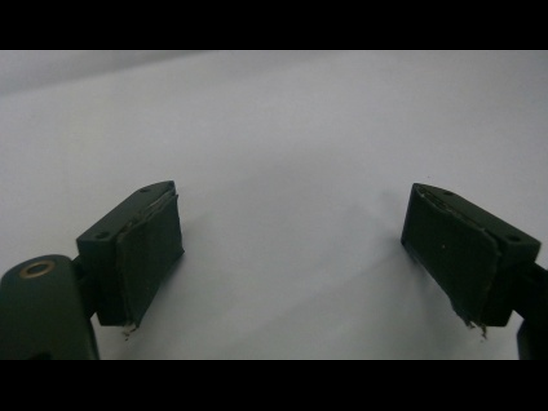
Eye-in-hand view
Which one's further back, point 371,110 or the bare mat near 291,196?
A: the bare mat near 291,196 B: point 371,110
B
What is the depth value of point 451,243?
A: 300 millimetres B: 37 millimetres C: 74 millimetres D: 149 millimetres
C
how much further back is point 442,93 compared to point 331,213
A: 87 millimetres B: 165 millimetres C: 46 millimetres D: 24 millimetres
C
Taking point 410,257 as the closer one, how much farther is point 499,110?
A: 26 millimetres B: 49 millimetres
B
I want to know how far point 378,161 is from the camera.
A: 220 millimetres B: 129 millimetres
B
